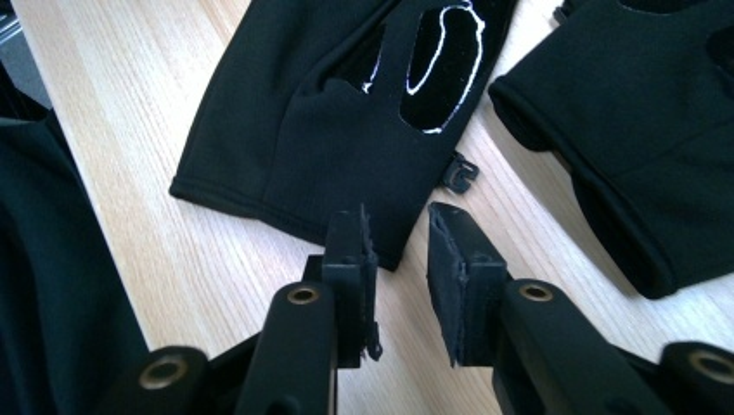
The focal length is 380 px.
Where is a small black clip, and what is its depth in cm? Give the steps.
Location: (463, 170)
Endpoints: (452, 190), (467, 161)
Size in the image = √((467 - 452)² + (190 - 161)²) = 33 px
True size ≈ 1.1 cm
Depth = focal length · true size / size in the image = 380 · 1.1 / 33 = 12.7 cm
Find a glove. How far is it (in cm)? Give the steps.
Location: (350, 80)
Endpoints: (224, 57), (458, 137)
Size in the image = √((458 - 224)² + (137 - 57)²) = 247 px
True size ≈ 9.2 cm
Depth = focal length · true size / size in the image = 380 · 9.2 / 247 = 14.2 cm
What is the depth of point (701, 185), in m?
0.105
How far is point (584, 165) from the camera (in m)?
0.110
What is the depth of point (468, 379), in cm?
11.9
